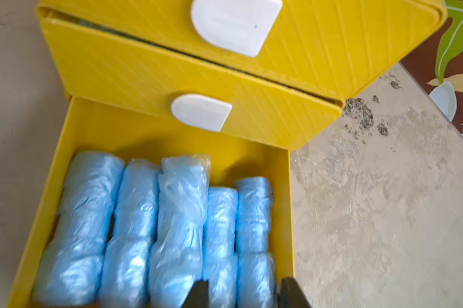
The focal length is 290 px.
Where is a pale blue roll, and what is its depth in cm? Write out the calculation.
Location: (136, 211)
Edge pixels: (117, 197), (158, 201)
Span in the image = √((158 - 117)² + (201 - 197)²) = 41 px
True span ≈ 3.3 cm
Distance = focal length · true span / span in the image = 290 · 3.3 / 41 = 23.3 cm
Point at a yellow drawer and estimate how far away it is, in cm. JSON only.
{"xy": [127, 73], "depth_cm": 17.5}
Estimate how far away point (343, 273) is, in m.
0.302
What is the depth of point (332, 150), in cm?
36.6
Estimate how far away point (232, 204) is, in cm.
25.3
